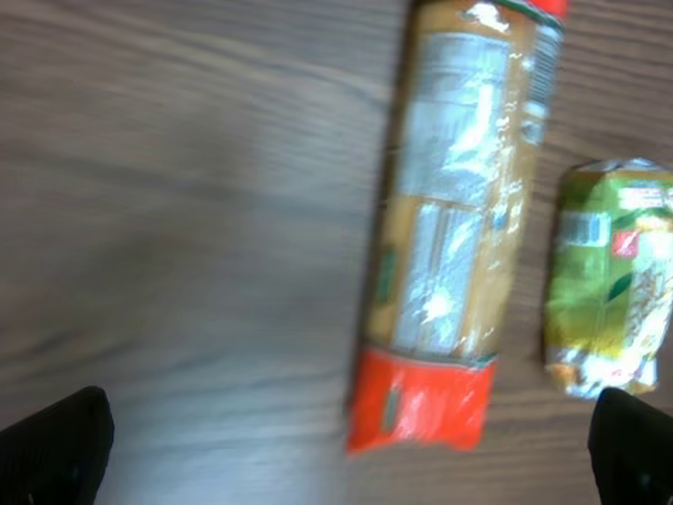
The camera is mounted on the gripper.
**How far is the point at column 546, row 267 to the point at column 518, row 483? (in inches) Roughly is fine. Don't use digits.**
Six inches.

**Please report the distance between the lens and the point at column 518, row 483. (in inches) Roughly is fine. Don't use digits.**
Twelve inches.

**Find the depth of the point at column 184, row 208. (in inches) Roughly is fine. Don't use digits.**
Ten inches.

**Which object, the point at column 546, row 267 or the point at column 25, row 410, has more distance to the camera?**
The point at column 546, row 267.

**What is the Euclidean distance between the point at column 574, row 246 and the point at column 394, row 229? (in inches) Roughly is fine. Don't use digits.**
Five inches.

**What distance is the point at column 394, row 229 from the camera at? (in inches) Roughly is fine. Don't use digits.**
Nine inches.

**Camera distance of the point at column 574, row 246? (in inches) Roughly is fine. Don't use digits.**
Eleven inches.

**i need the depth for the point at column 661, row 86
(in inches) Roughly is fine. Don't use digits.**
Eleven inches.

